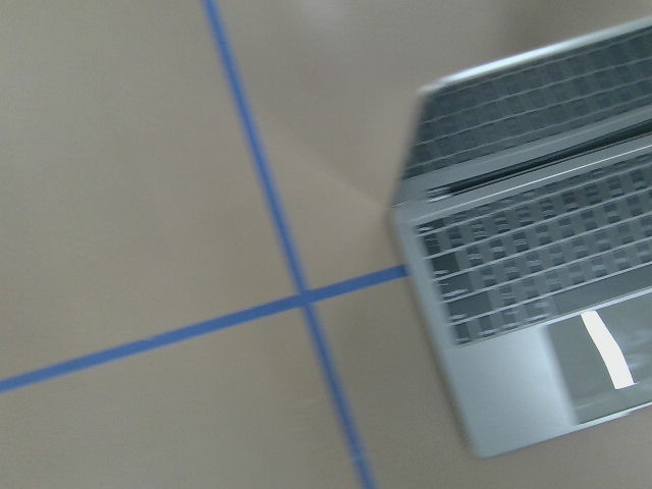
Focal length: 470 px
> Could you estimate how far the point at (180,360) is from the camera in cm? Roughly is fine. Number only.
37
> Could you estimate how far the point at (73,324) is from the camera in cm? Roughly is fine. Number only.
37
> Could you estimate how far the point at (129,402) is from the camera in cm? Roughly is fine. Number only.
37
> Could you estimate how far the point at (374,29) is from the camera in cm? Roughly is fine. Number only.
36
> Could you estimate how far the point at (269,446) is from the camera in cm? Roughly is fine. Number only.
37
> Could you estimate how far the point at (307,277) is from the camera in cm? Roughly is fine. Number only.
37
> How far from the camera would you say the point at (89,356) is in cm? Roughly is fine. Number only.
37
